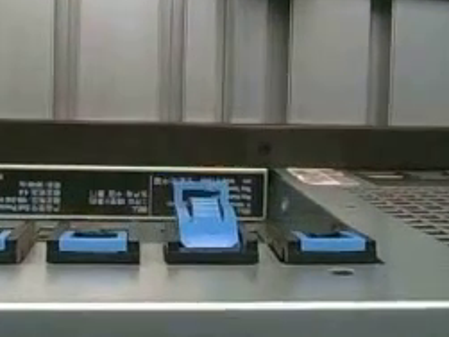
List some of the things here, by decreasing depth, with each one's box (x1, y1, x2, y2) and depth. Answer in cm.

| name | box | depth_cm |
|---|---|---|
| blue plastic latch | [172, 179, 240, 249] | 13.1 |
| blue plastic latch | [292, 231, 367, 253] | 12.1 |
| blue plastic latch | [57, 229, 129, 255] | 11.9 |

